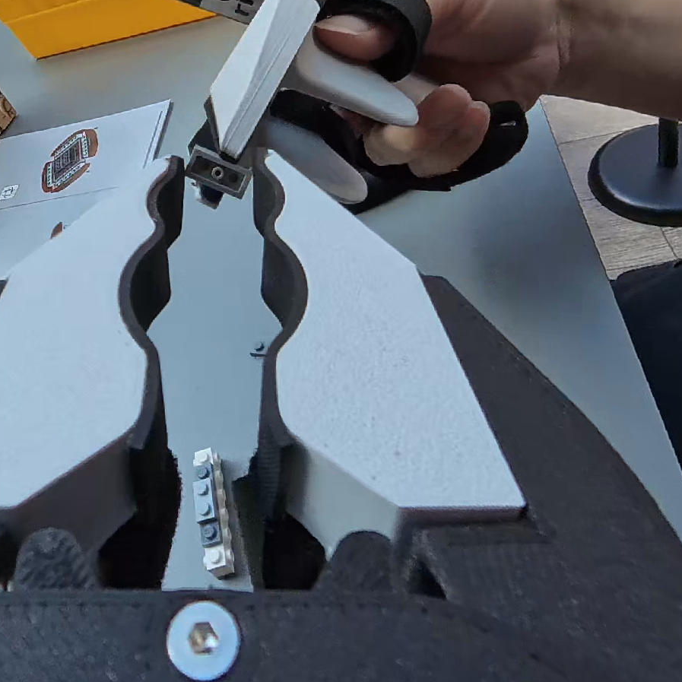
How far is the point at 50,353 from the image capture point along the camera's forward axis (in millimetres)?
78

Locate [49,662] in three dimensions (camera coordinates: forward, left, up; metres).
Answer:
(0.052, 0.024, -0.025)

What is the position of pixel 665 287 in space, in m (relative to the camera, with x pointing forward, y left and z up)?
(0.403, -0.182, 0.040)

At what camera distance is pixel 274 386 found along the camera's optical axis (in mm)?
80

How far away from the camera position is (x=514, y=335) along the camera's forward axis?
0.294 meters

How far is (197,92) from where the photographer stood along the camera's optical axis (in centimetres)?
45.2

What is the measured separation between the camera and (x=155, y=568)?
0.269 metres

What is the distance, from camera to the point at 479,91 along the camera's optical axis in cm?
25.0

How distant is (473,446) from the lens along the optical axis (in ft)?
0.256

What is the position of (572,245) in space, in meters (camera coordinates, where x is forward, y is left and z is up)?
(0.310, -0.104, 0.050)

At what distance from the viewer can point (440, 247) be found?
327mm

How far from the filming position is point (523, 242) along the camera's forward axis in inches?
12.50
